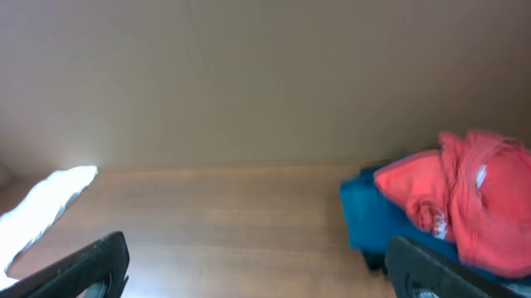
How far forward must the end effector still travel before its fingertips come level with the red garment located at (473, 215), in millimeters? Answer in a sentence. Along the tool axis, the red garment located at (473, 215) sits beyond the tool tip by 206 mm.
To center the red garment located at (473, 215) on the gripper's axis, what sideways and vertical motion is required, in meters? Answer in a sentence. To center the red garment located at (473, 215) on the tool axis, the gripper moves 0.269 m right and 0.150 m down.
